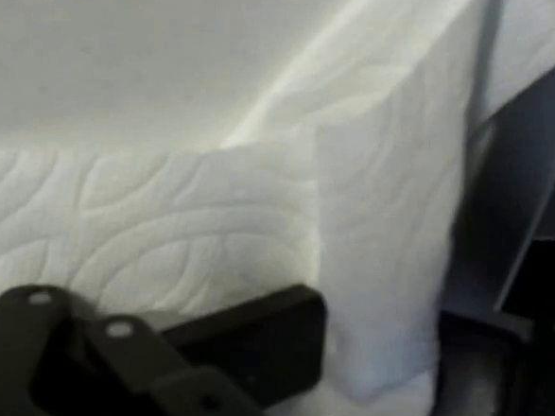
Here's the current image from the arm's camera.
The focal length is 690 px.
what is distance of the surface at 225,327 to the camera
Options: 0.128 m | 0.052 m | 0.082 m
0.128 m

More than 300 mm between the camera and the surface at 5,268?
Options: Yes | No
No

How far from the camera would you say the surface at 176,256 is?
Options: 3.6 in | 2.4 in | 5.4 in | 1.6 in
5.4 in

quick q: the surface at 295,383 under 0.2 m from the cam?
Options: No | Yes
Yes

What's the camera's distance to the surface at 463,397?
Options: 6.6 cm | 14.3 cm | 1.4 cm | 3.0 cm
14.3 cm

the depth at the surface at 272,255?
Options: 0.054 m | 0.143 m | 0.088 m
0.143 m

